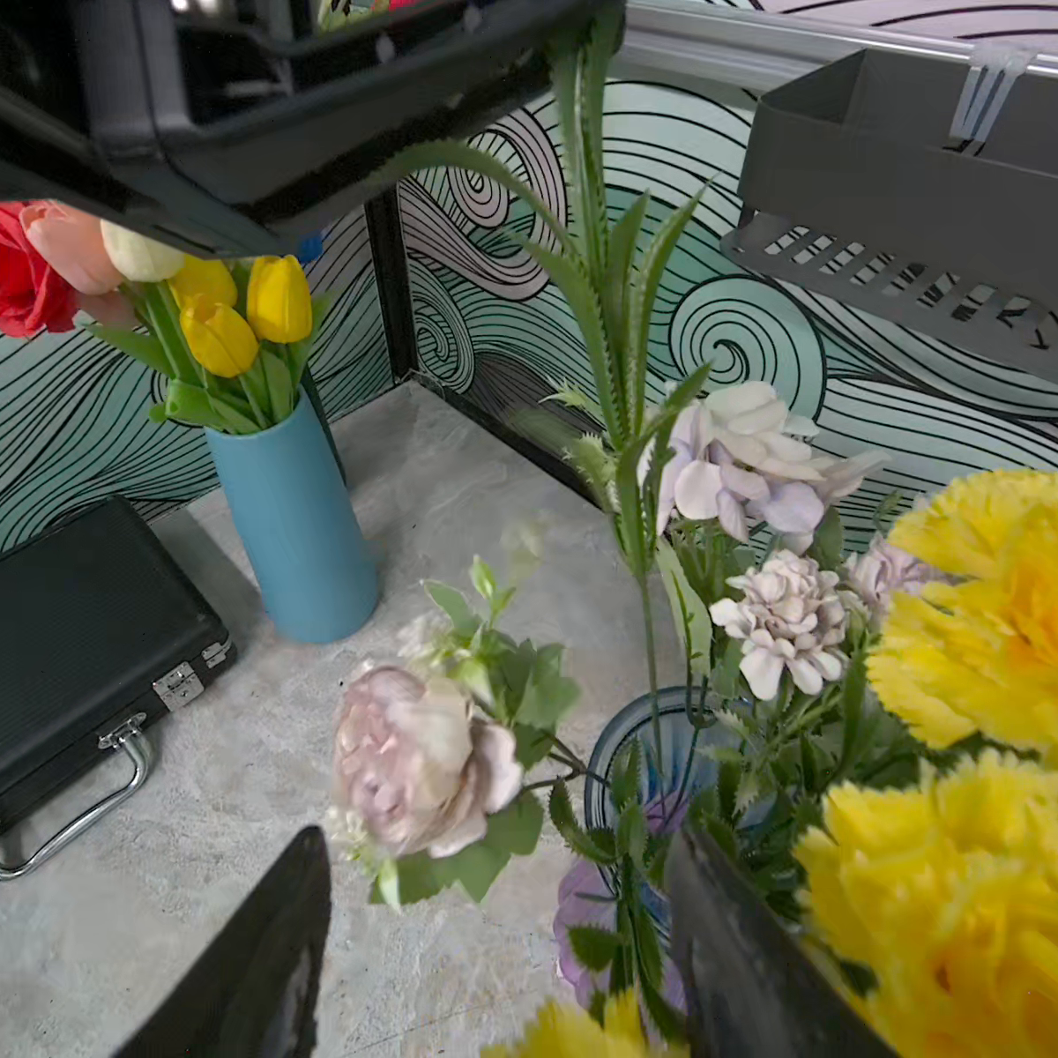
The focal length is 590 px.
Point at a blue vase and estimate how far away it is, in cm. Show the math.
Location: (276, 468)
Opposite edges: (242, 543), (350, 504)
Apparent span = √((350 - 242)² + (543 - 504)²) = 115 px
Real span ≈ 8.6 cm
Depth = focal length · real span / apparent span = 590 · 8.6 / 115 = 44.1 cm
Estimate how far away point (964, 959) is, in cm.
7.8
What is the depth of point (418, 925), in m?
0.40
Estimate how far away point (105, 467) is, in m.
0.62
